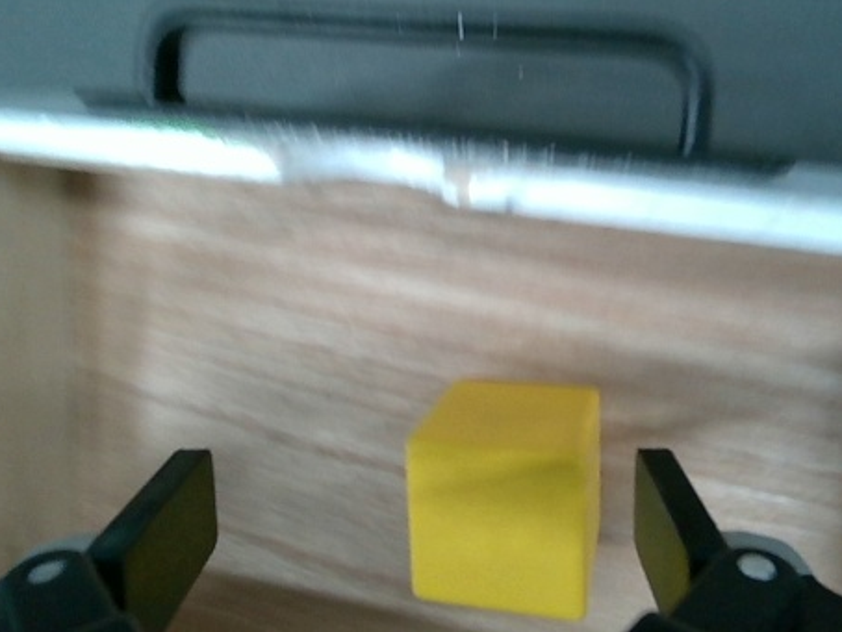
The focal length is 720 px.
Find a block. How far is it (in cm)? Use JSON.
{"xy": [503, 458], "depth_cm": 18.0}
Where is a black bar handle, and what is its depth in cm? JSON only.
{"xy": [169, 47], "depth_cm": 21.1}
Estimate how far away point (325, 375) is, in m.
0.26
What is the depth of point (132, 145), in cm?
18.0
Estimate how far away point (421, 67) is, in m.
0.34
